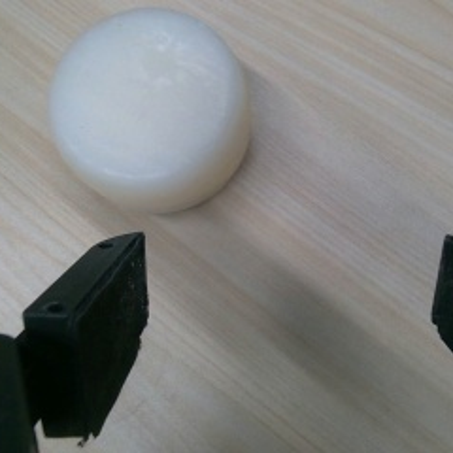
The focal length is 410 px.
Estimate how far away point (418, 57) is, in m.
0.17
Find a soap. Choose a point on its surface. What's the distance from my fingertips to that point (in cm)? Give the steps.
Where the fingertips would meet: at (282, 250), depth ~ 11.2 cm
Soap: at (148, 106), depth ~ 12.7 cm
Forward = object depth - fingertip depth = 12.7 - 11.2 = 1.5 cm
Right of the fingertips ~ -4.0 cm
Down from the fingertips ~ -4.4 cm
Straight-line distance = sqrt(forward**2 + right**2 + down**2) = sqrt(1.5**2 + (-4.0)**2 + (-4.4)**2) = 6.1 cm
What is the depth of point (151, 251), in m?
0.15
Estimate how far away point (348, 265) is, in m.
0.15
